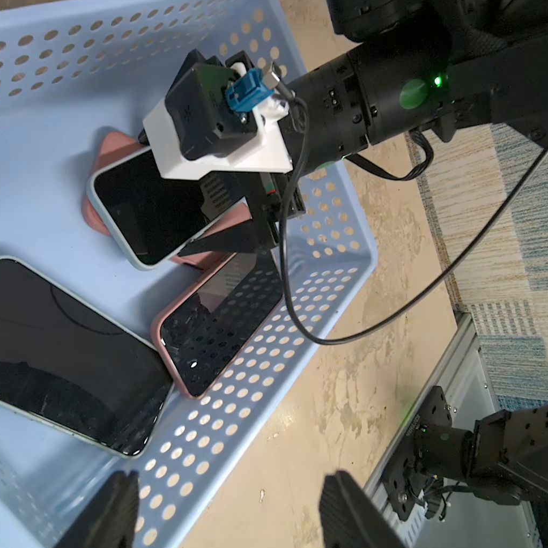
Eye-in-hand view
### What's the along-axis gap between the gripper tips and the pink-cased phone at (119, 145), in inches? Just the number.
8.8

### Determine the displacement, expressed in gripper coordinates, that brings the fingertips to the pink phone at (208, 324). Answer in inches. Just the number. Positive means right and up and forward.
-0.8, -2.7, 7.2

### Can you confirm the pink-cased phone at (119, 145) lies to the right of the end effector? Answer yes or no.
no

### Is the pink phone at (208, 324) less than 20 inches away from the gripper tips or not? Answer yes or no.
yes

